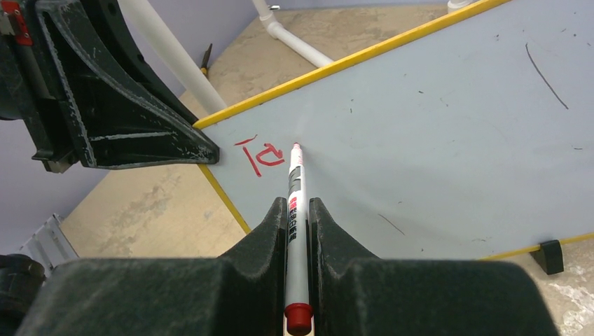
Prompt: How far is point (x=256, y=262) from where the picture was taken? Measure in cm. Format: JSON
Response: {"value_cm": 7.9}

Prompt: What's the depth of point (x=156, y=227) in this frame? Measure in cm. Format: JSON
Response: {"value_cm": 49.2}

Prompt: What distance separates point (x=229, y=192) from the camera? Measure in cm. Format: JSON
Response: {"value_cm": 24.0}

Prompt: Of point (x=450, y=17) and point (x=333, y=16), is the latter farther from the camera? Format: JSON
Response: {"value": true}

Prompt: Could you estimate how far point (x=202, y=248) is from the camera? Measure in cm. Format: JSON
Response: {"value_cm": 42.7}

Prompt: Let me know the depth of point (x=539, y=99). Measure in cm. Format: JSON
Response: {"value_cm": 18.7}

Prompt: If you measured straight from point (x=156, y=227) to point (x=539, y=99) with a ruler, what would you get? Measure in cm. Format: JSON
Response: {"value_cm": 50.9}

